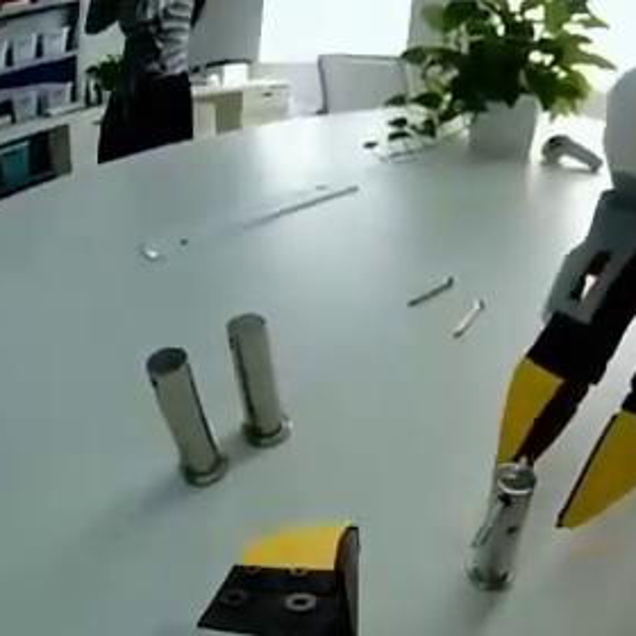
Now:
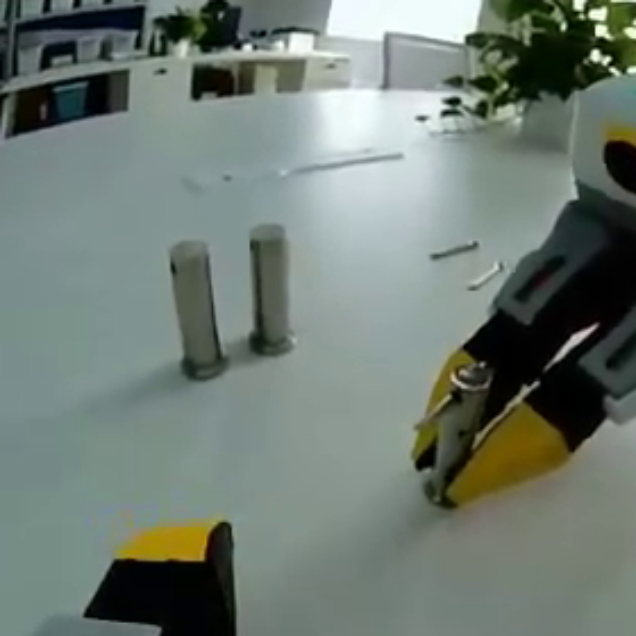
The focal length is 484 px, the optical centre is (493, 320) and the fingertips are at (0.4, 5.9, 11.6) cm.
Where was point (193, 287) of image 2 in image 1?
[179, 395]
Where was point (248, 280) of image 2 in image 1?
[232, 372]
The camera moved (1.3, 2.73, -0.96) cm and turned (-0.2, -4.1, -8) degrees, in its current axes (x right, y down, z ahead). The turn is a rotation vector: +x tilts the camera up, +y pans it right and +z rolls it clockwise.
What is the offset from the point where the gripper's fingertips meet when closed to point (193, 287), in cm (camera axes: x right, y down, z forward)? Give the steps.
Same point in image 1: (179, 395)
Lens distortion: too large to triangulate
Estimated depth ≈ 18.4 cm
Right of the camera ≈ -13.3 cm
Down from the camera ≈ -1.5 cm
Offset = (right, down, depth) − fingertips = (-13.3, -1.5, 18.4) − (0.4, 5.9, 11.6) = (-13.7, -7.4, 6.8) cm
Between the fingers? no
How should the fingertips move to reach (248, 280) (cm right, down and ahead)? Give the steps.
Same point in image 1: (232, 372)
Lens distortion: too large to triangulate
Estimated depth ≈ 28.8 cm
Right of the camera ≈ -16.1 cm
Down from the camera ≈ -2.6 cm
Offset = (right, down, depth) − fingertips = (-16.1, -2.6, 28.8) − (0.4, 5.9, 11.6) = (-16.5, -8.5, 17.2) cm
Between the fingers? no
